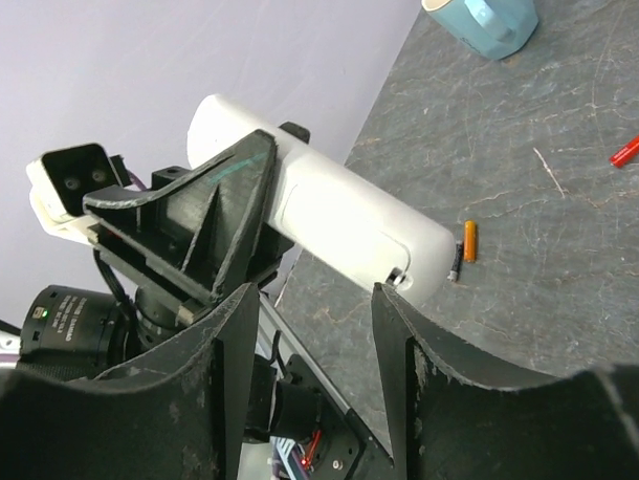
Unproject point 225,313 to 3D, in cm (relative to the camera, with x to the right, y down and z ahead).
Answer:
(-2.6, 2.0, 11.3)

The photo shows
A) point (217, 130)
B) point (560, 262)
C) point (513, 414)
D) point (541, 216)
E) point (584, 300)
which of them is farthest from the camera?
point (541, 216)

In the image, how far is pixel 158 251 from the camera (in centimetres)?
20.8

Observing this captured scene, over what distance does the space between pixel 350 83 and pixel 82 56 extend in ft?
1.372

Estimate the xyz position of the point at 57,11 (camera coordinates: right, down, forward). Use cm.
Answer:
(-35.0, -30.5, 54.3)

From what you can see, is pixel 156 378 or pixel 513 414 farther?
pixel 156 378

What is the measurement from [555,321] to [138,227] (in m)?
0.308

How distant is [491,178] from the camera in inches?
16.72

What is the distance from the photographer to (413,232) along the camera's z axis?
0.162 m

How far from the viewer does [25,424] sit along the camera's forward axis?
0.036 meters

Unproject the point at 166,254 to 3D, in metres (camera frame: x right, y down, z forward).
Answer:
(-0.078, 0.007, 0.207)

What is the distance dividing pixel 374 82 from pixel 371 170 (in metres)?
0.217

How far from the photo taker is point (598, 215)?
0.323m

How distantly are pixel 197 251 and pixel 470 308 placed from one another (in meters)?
0.283

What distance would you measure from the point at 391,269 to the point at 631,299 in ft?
0.742

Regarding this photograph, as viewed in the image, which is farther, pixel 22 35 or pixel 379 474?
pixel 22 35

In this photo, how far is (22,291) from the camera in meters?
0.618

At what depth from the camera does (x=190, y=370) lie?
76 millimetres

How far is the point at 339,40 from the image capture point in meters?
0.701

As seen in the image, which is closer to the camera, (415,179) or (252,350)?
(252,350)

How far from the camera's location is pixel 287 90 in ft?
2.265

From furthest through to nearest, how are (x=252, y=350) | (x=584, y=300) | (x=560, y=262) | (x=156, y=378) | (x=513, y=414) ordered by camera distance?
(x=560, y=262) → (x=584, y=300) → (x=252, y=350) → (x=156, y=378) → (x=513, y=414)

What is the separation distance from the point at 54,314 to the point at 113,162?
105 millimetres
